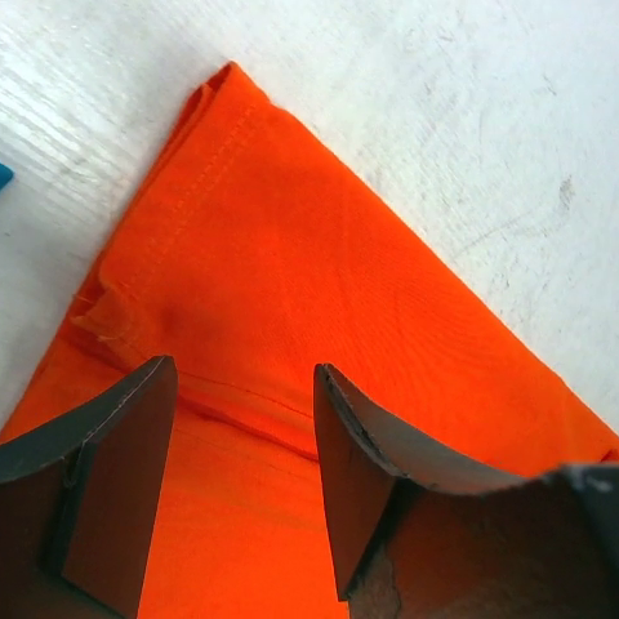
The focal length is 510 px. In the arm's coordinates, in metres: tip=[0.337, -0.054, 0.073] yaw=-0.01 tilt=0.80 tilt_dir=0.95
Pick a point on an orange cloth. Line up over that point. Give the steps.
Orange cloth: at (254, 265)
Going straight down, the gripper lands at: (177, 328)
Gap right in the picture ≈ 0.032 m
Gap up in the picture ≈ 0.022 m
Picture right, in the arm's axes = (cos(yaw), sin(yaw)) = (cos(-0.01), sin(-0.01)) = (1.000, -0.010)
Picture up, in the arm's axes = (-sin(yaw), cos(yaw)) = (0.010, 1.000)
Move = gap right × picture right + gap up × picture up = 0.032 × (1.000, -0.010) + 0.022 × (0.010, 1.000) = (0.032, 0.022) m
New position = tip + move = (0.337, -0.054) + (0.032, 0.022) = (0.369, -0.032) m
Length of the move = √(0.032² + 0.022²) = 0.039 m
Lined up before moving (within 0.02 m)? 0.039 ≥ 0.02, so no
